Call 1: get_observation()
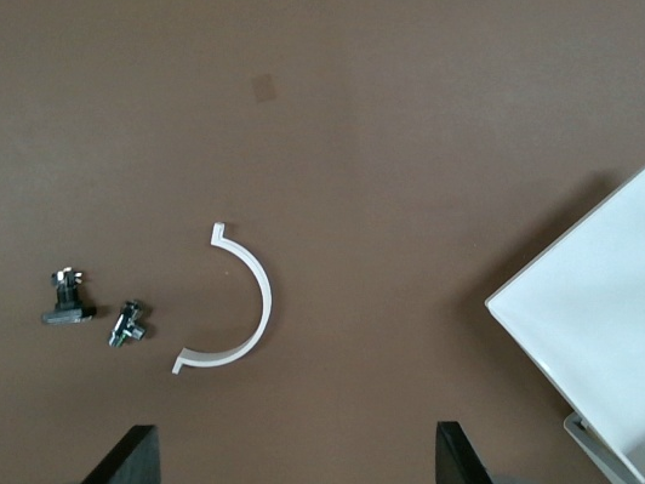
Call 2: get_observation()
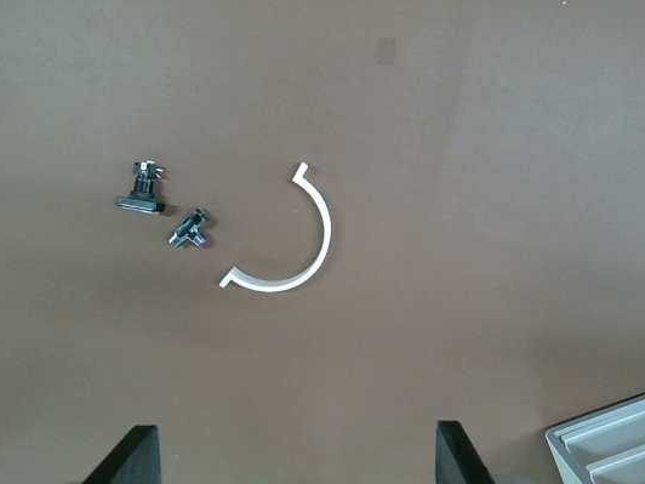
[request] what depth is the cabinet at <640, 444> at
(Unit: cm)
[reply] 59.9
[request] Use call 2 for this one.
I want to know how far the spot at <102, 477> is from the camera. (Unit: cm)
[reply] 11.6
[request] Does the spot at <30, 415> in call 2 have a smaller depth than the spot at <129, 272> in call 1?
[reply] nope
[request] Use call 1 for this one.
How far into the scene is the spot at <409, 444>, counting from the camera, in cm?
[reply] 60.4
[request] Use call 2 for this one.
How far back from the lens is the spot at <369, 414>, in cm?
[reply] 66.6
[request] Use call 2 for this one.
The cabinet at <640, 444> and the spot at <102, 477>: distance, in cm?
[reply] 70.8
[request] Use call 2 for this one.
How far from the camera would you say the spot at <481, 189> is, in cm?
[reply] 59.5
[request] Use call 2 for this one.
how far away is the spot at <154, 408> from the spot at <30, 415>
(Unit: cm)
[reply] 18.8
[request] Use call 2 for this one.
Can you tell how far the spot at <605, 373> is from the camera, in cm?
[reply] 63.6
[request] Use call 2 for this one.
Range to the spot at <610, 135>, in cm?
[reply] 57.5
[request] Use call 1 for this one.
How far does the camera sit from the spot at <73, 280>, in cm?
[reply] 57.1
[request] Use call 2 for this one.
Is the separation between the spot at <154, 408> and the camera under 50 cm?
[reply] nope
